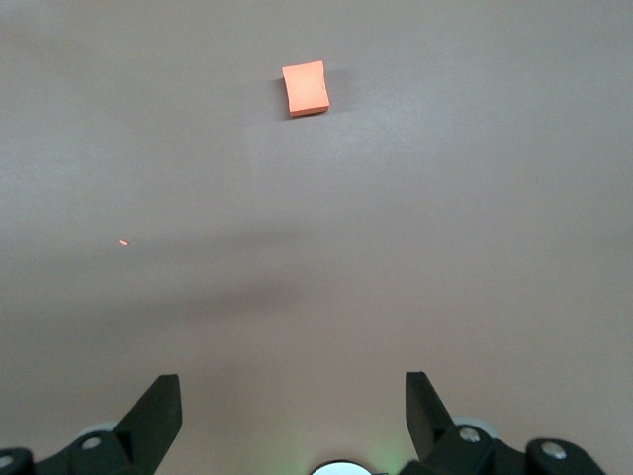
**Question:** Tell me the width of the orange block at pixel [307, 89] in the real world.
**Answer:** 55 mm

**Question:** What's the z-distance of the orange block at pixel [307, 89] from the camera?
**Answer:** 559 mm

